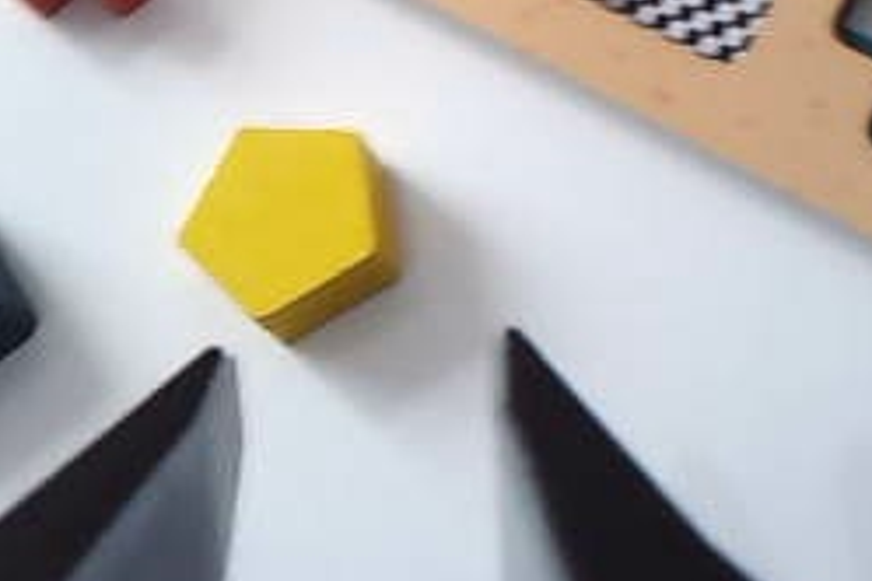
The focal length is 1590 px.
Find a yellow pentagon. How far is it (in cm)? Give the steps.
Position in the image: (285, 229)
Opposite edges: (229, 151), (371, 292)
Apparent size = √((371 - 229)² + (292 - 151)²) = 200 px
Real size ≈ 3.4 cm
Distance = focal length × real size / apparent size = 1590 × 3.4 / 200 = 27.0 cm
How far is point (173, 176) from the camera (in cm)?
27.5
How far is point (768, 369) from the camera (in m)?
0.233
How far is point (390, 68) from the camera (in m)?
0.271
